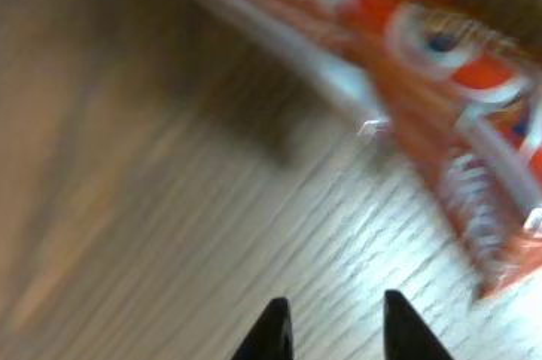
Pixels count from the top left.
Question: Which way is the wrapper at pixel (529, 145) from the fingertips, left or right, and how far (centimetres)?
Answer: right: 3.6 centimetres

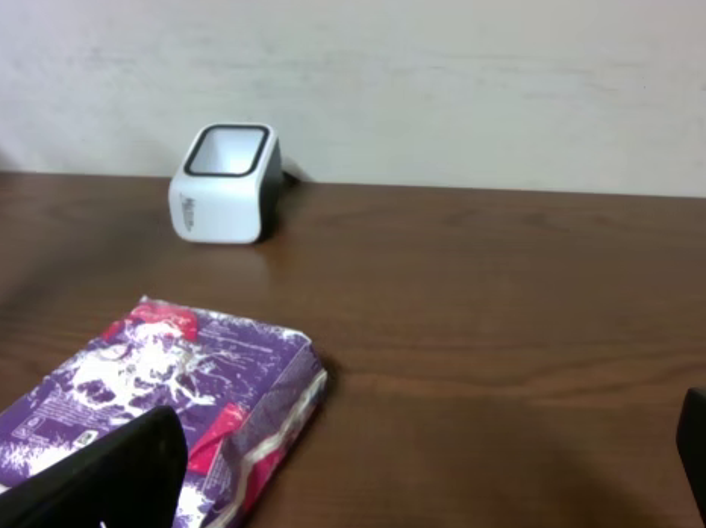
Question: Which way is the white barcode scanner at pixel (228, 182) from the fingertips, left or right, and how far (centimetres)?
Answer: left: 18.3 centimetres

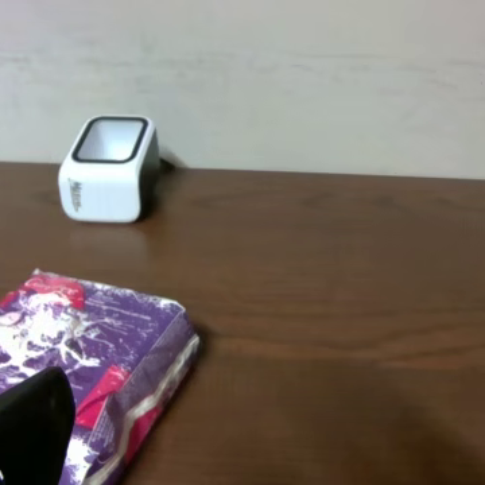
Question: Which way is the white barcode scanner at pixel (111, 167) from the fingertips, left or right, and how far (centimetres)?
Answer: left: 18.3 centimetres

